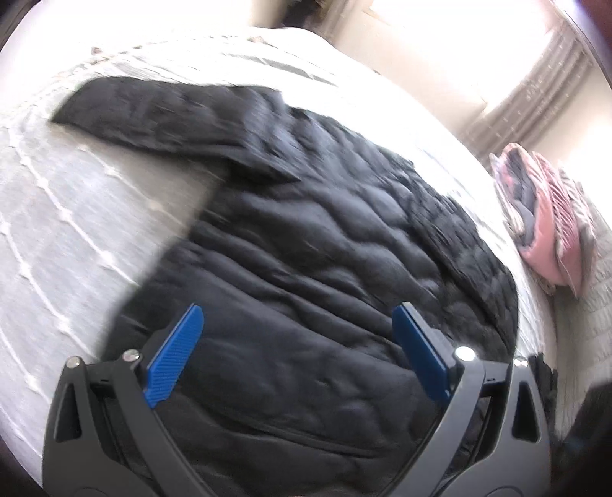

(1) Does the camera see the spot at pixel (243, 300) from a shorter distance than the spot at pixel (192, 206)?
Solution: Yes
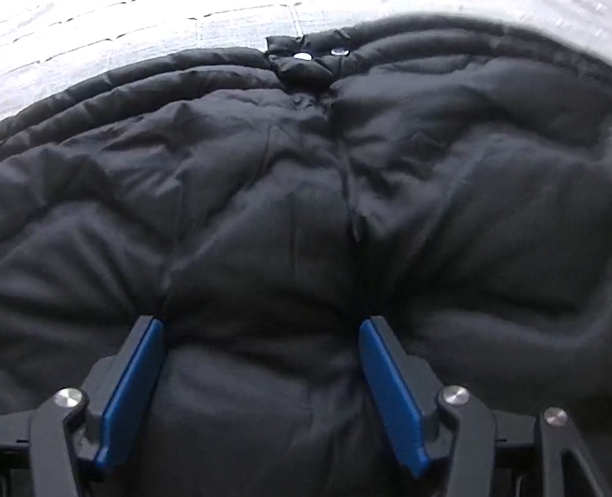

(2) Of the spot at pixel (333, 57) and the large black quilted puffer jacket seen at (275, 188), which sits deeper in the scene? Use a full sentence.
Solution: Of the spot at pixel (333, 57) and the large black quilted puffer jacket seen at (275, 188), the more remote from the camera is the spot at pixel (333, 57).
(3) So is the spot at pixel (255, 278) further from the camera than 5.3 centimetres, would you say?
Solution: Yes
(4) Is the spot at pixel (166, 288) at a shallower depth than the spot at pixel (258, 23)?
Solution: Yes
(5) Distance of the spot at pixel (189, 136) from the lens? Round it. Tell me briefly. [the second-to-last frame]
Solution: The spot at pixel (189, 136) sits 23 centimetres from the camera.
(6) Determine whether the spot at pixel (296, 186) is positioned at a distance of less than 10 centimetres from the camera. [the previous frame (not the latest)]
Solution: No
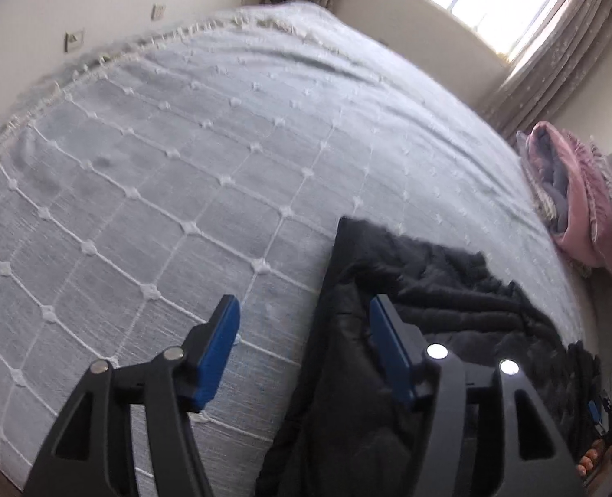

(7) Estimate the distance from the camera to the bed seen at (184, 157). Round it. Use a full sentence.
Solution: The bed seen at (184, 157) lies at roughly 27 centimetres from the camera.
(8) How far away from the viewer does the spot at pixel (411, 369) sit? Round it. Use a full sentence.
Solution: The spot at pixel (411, 369) has a depth from the camera of 7 centimetres.
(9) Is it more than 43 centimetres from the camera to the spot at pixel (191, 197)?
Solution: No
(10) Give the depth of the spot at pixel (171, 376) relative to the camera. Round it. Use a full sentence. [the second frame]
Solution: The z-distance from the camera to the spot at pixel (171, 376) is 10 centimetres.
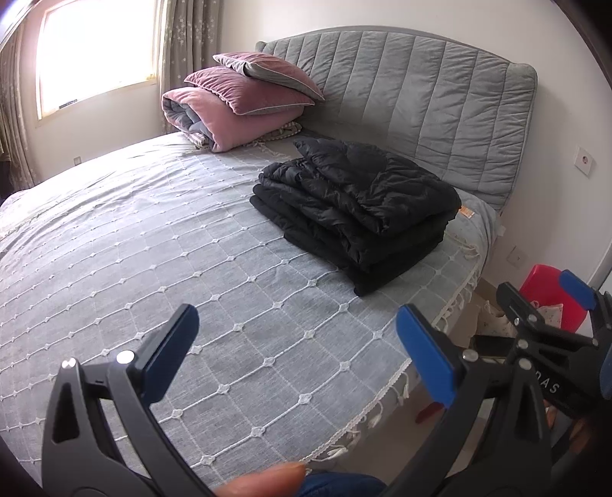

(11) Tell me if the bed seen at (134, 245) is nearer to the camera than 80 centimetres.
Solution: Yes
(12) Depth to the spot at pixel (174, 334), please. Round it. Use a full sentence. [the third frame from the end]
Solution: Seen from the camera, the spot at pixel (174, 334) lies at a depth of 11 centimetres.
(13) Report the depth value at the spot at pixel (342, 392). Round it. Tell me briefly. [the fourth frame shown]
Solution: The depth of the spot at pixel (342, 392) is 24 centimetres.
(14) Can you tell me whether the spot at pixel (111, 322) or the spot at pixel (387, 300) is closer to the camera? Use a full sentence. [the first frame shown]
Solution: In the depth comparison of the spot at pixel (111, 322) and the spot at pixel (387, 300), the closer one is the spot at pixel (111, 322).
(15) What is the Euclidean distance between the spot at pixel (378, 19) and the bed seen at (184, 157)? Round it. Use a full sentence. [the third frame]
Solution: Going straight from the spot at pixel (378, 19) to the bed seen at (184, 157) covers 254 centimetres.
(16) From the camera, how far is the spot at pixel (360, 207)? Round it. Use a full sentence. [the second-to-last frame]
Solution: The spot at pixel (360, 207) is at a depth of 35 centimetres.
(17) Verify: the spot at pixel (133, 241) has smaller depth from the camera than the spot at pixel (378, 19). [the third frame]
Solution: Yes
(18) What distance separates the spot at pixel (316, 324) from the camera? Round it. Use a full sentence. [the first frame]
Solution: The camera is separated from the spot at pixel (316, 324) by 18 centimetres.
